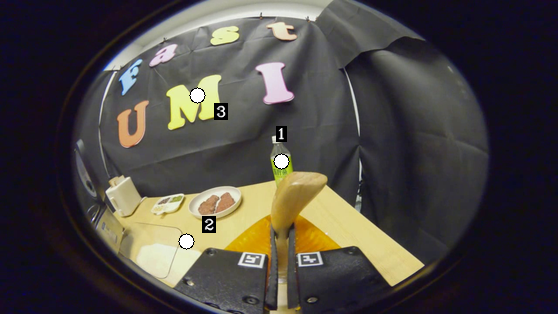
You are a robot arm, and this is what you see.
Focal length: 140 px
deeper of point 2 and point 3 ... Point 3
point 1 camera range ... 39.8 cm
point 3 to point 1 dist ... 63.4 cm
